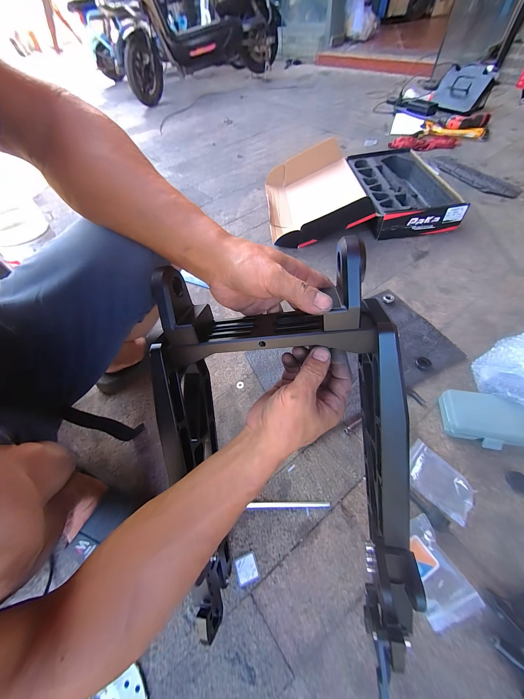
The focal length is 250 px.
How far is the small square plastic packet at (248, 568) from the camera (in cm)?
40.3
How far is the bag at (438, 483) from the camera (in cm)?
44.2
